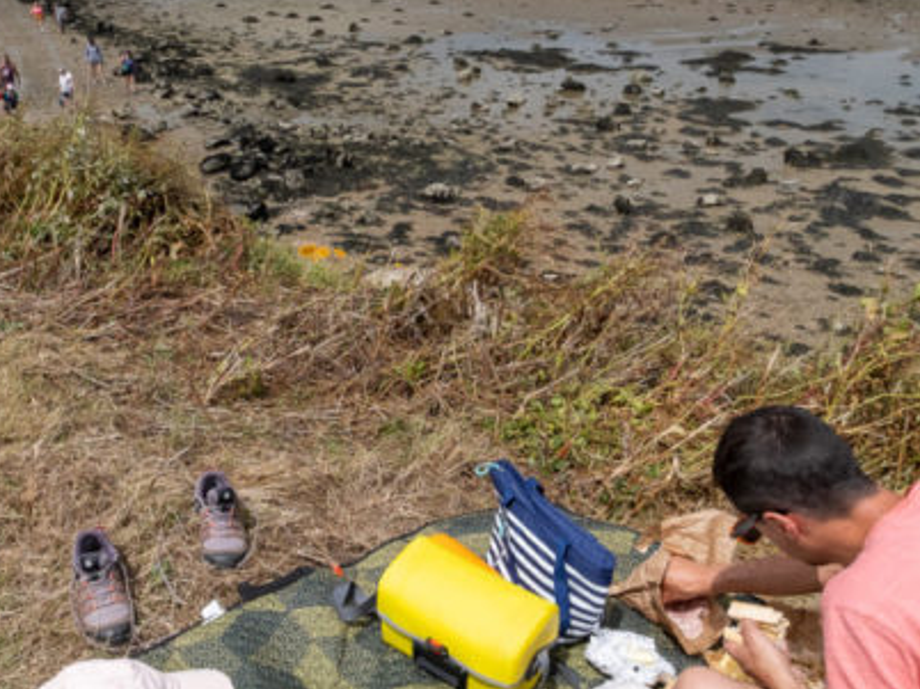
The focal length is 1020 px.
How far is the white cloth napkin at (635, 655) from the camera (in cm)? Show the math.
Edges: (583, 651), (676, 670)
Actual span ≈ 35.7 cm
Apparent span = √((676 − 583)² + (670 − 651)²) = 95 px
Distance = focal length × actual span / apparent span = 1020 × 35.7 / 95 = 383.3 cm
